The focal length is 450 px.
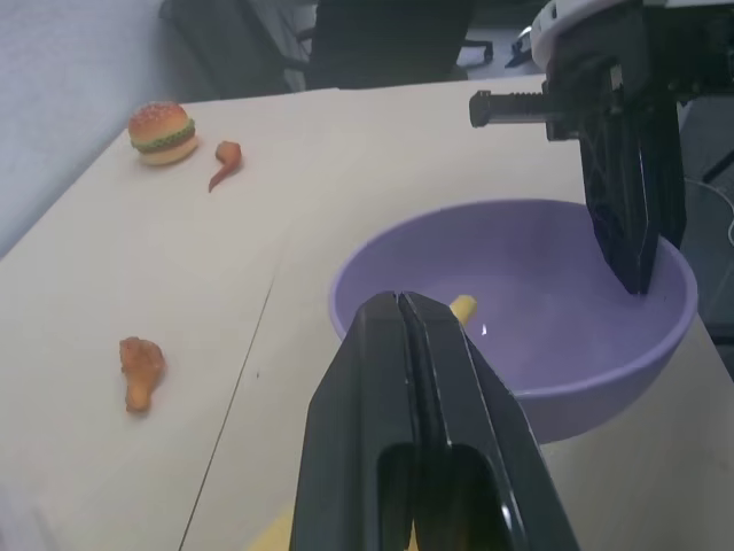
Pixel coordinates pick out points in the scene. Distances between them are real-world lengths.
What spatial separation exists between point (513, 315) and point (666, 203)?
0.267 ft

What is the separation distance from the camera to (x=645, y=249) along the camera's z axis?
0.18 m

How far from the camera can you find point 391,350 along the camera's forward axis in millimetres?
69

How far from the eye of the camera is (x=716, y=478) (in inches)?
10.72

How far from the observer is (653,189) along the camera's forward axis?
172mm

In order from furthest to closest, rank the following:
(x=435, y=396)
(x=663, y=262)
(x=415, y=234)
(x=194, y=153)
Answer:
1. (x=194, y=153)
2. (x=415, y=234)
3. (x=663, y=262)
4. (x=435, y=396)

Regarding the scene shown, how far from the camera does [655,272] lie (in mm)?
180

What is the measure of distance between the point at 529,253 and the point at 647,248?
0.180 feet

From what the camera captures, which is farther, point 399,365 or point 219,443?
point 219,443

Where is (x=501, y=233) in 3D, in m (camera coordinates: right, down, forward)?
(0.072, -0.024, 0.234)

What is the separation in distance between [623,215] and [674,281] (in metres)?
0.04

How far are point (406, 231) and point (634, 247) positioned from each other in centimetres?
10.8

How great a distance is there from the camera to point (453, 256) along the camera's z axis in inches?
9.64

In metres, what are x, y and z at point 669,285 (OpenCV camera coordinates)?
(0.115, 0.002, 0.167)

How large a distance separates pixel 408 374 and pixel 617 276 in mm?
158

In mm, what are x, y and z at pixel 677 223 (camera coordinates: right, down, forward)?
(126, -23, 179)

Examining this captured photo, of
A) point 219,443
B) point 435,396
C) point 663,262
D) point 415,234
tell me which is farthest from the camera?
point 219,443

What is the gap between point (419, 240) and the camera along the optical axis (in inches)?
9.61

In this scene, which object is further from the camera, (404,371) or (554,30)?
(554,30)

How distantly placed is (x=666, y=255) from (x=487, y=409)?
0.15 metres

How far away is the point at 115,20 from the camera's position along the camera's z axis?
0.84 meters

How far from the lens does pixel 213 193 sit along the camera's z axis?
0.60m
